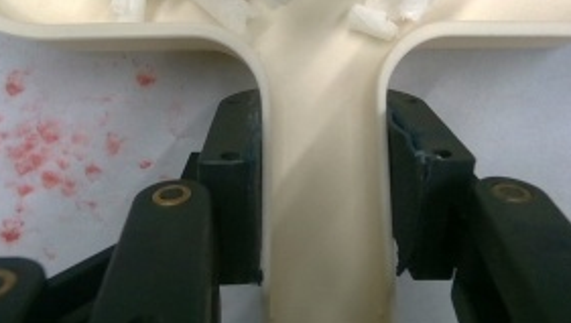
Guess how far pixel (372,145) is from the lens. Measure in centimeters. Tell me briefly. Estimated at 9.2cm.
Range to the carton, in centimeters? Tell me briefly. I can't tell, because I don't see any carton.
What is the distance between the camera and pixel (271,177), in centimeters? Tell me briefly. Maybe 9.3cm.
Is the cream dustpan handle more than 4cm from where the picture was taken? Yes
